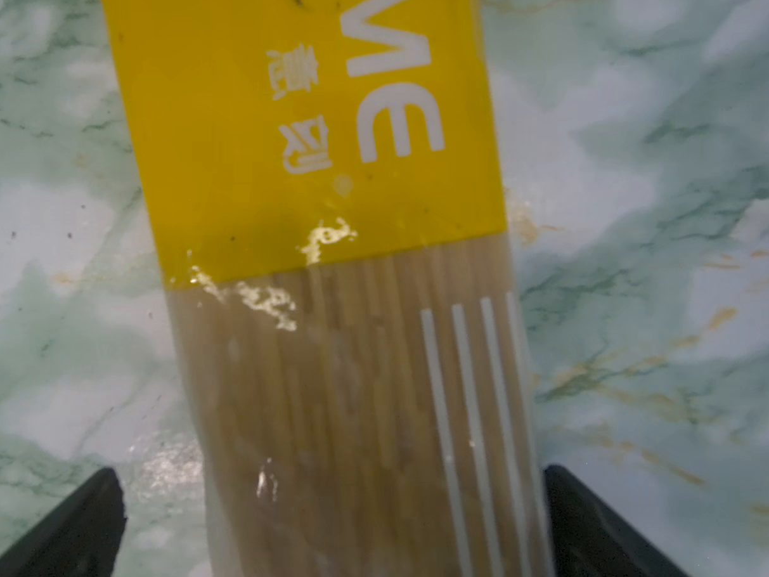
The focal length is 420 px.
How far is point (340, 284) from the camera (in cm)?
7.8
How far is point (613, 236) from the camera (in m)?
0.10
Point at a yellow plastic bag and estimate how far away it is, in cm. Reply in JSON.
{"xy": [297, 75], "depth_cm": 7.8}
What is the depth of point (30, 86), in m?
0.12
